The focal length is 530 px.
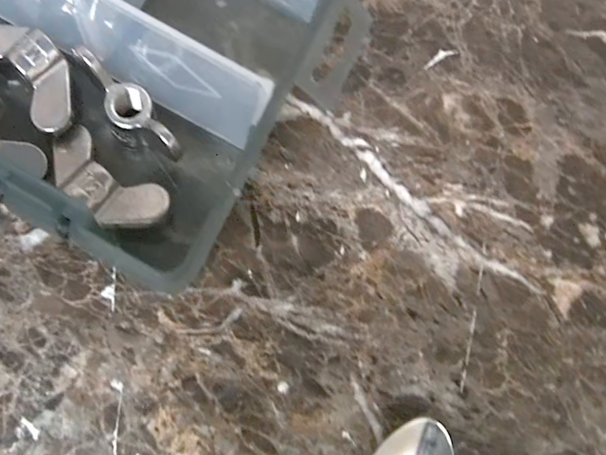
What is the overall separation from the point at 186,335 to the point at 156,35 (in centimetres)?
10.1

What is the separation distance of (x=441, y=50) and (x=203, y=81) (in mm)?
124

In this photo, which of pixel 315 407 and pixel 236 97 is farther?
pixel 315 407

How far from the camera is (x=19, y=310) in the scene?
0.621 ft

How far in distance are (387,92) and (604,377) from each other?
14.1cm

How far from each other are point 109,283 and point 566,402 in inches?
7.26

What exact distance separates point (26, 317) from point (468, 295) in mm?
172

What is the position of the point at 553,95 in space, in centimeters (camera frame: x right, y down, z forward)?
(11.4, -5.7, 25.5)

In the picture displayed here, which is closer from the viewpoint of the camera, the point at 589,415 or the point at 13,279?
the point at 13,279

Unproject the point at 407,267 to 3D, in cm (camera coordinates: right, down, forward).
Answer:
(4.1, 1.5, 22.2)

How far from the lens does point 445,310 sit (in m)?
0.220

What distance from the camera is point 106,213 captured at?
185 millimetres

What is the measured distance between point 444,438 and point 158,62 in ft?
0.526

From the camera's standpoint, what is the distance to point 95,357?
0.191m

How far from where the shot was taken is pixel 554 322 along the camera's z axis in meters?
0.228

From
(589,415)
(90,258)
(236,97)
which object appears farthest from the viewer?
(589,415)

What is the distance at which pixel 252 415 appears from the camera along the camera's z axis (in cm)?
19.7

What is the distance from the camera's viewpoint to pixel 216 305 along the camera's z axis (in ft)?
0.667

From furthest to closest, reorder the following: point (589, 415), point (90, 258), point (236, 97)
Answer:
point (589, 415)
point (90, 258)
point (236, 97)

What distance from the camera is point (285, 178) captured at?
22.1 cm

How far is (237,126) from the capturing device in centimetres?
19.7

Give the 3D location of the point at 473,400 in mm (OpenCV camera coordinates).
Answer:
(65, 63, 213)

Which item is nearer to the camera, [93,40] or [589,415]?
[93,40]
